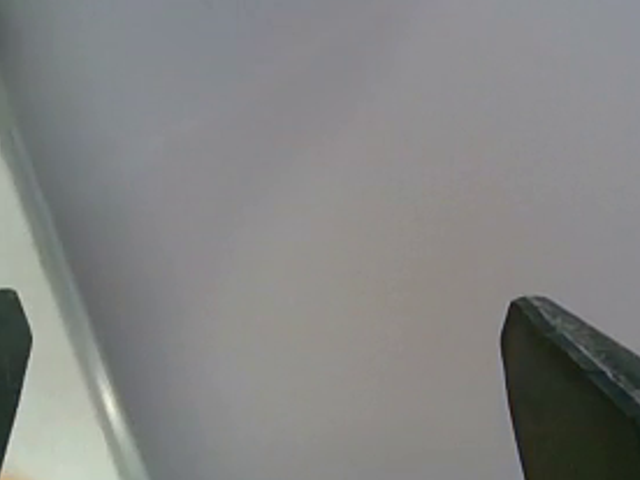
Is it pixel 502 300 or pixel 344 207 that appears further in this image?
pixel 344 207

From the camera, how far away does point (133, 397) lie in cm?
83.0

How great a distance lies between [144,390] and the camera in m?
0.824

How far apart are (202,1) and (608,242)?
1.268ft

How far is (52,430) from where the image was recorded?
28.28 inches

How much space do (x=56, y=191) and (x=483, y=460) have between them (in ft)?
1.504

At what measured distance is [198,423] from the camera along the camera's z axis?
80.0cm

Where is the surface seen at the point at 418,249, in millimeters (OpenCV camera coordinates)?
(74, 7, 697)

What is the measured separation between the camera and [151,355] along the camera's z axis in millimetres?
818

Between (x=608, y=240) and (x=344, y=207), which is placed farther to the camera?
(x=344, y=207)

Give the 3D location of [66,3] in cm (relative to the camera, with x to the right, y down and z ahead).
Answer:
(-23.7, -22.0, 83.5)

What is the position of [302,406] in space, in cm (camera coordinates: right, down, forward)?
(-1.5, 13.7, 75.3)

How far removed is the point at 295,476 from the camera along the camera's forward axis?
2.497ft

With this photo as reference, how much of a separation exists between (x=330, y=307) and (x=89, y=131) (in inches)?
11.30

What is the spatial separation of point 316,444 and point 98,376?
0.666ft

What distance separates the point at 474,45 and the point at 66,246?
1.396 ft

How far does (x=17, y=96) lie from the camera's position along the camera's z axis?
869mm

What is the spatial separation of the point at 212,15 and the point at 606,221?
364mm

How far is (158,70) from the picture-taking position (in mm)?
793

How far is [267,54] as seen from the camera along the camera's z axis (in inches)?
29.30
